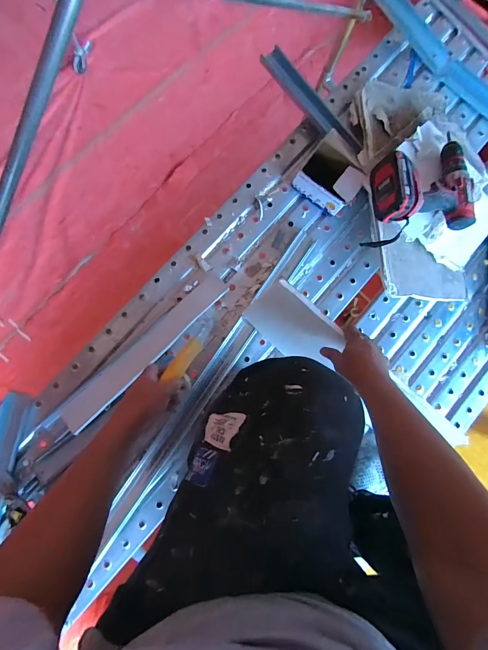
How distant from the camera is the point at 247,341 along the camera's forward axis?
2.338 feet

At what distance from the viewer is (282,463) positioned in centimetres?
28.2

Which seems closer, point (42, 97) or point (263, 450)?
point (263, 450)

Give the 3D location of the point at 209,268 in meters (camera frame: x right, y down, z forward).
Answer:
(-0.079, -0.128, 0.716)

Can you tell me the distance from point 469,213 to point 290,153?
1.354 ft

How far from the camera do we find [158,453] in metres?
0.684

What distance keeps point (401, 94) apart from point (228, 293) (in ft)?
2.131

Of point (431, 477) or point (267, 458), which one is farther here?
point (431, 477)

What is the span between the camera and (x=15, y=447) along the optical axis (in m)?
0.649

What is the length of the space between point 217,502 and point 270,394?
111mm

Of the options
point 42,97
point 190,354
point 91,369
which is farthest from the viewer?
point 91,369

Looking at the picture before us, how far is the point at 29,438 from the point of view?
0.669 m

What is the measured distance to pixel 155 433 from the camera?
68.5 centimetres

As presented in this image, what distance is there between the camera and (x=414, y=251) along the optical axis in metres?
0.724

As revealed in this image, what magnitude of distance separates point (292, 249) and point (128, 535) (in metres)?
0.711

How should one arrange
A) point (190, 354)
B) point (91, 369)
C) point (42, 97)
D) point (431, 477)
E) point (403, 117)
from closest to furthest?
point (431, 477) → point (42, 97) → point (190, 354) → point (91, 369) → point (403, 117)

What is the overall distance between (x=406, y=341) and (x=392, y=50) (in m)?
0.739

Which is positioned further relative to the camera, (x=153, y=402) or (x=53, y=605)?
(x=153, y=402)

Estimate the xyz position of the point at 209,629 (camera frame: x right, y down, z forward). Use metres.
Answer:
(-0.027, 0.238, 0.245)

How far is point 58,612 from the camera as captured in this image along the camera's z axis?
0.340 metres

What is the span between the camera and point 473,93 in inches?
32.60

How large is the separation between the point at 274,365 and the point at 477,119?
3.155ft

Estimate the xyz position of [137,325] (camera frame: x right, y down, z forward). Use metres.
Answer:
(-0.236, 0.001, 0.700)
